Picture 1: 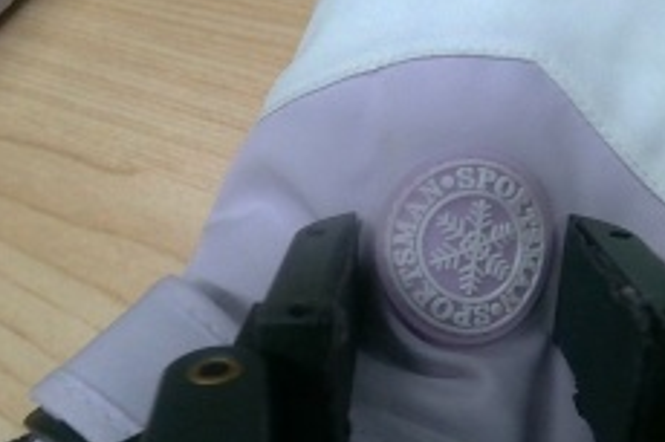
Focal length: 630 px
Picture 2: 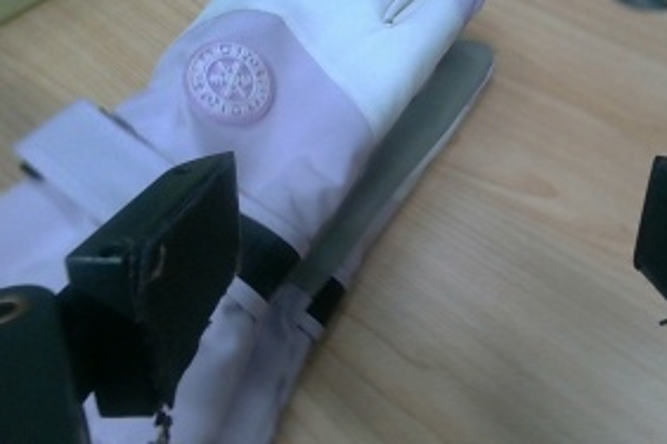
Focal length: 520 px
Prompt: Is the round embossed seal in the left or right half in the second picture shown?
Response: left

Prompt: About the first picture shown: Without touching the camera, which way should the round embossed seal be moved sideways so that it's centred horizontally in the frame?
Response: left

